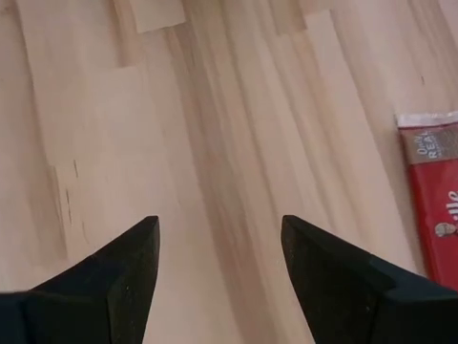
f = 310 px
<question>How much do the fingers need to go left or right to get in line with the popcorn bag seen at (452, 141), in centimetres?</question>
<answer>right 18.4</answer>
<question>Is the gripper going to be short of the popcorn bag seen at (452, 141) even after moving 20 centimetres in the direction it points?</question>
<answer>nope</answer>
